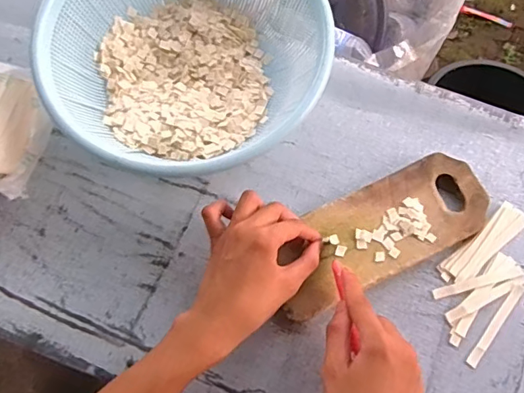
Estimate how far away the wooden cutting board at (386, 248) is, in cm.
50.0
